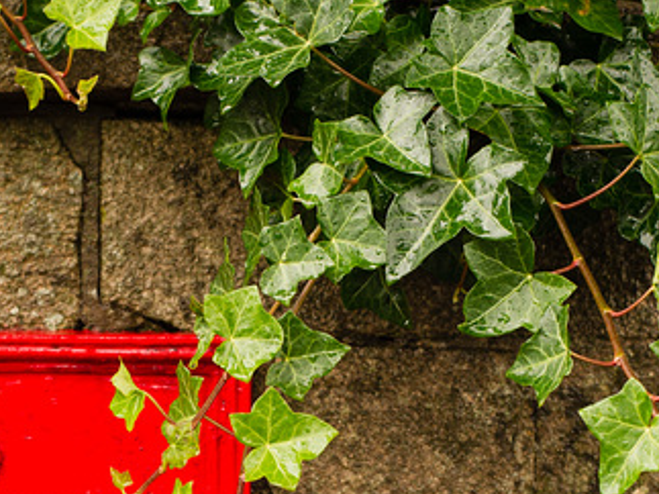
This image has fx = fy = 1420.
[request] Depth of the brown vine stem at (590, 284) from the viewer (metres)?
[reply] 0.604m
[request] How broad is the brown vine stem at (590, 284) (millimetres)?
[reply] 5mm
